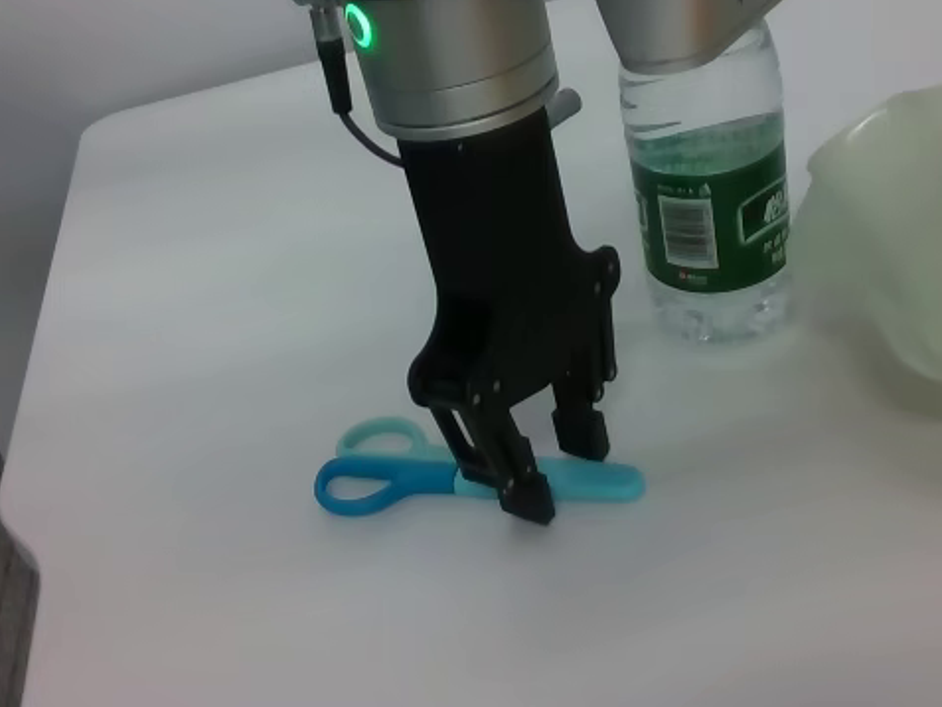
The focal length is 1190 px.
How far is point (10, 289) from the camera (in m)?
0.863
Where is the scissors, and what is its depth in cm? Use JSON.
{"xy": [423, 467], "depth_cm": 44.8}
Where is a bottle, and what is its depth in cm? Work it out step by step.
Location: (704, 127)
Edges: (637, 198), (785, 175)
Apparent size = sqrt((785 - 637)^2 + (198 - 175)^2) = 150 px
Real size: about 5.6 cm
Distance = focal length * real size / apparent size = 1190 * 5.6 / 150 = 44.4 cm
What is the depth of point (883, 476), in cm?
41.0
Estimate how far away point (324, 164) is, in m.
0.691
